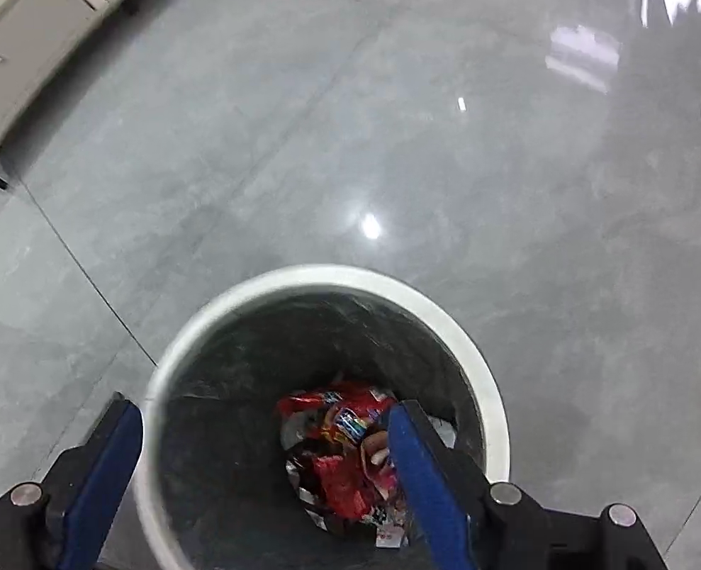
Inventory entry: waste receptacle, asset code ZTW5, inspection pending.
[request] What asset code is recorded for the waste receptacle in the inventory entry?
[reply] The recorded asset code is ZTW5.
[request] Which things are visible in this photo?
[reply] The photo shows a round bin with a white rim, crumpled red and multicoloured wrappers, a glossy grey tiled floor, part of a pale piece of furniture, and gripper fingers with blue pads.
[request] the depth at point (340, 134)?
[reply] 66.4 cm
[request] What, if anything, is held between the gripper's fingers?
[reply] Nothing is visibly grasped.
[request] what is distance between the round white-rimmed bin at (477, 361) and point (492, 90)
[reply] 53.0 cm
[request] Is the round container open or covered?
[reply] The round container is open at the top.
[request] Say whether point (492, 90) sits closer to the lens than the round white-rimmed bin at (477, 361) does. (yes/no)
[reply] no
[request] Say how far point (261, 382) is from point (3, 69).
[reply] 120.5 cm
